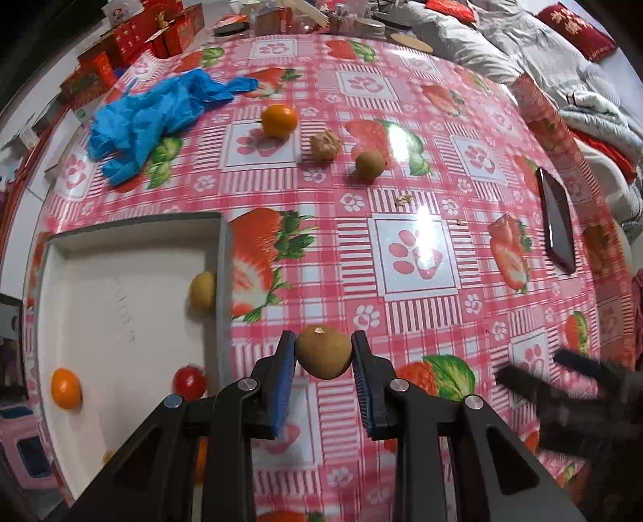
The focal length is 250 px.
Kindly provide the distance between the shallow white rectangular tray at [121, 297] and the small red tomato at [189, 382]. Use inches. about 3.8 in
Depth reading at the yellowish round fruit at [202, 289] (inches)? about 5.6 in
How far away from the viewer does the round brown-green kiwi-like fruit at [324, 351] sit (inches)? about 4.1 in
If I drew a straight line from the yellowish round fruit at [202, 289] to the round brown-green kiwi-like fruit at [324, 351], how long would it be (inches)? about 3.5 in
